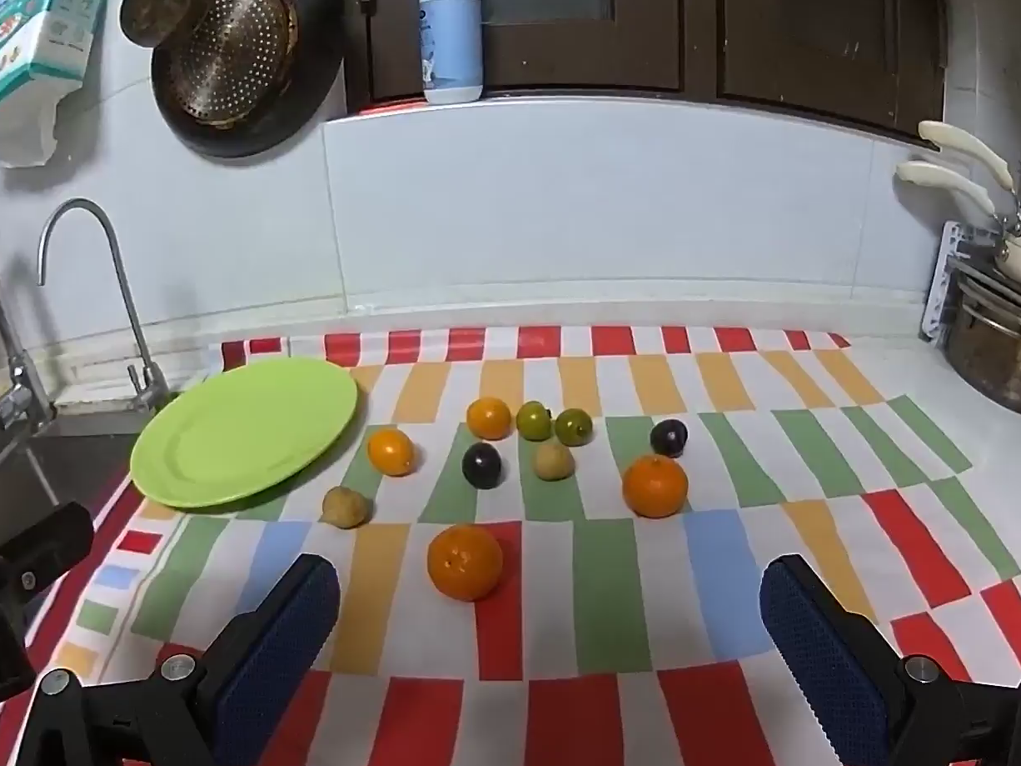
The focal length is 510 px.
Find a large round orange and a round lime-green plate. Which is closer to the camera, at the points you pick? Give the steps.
Large round orange: pixel (465, 559), depth ~ 25.3 cm
Round lime-green plate: pixel (248, 428), depth ~ 39.9 cm
Depths: 25.3 < 39.9
Closer to the camera: large round orange
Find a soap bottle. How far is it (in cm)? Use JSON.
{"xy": [451, 2], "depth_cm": 36.6}
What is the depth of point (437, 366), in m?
0.496
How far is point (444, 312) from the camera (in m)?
0.516
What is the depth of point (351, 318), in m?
0.510
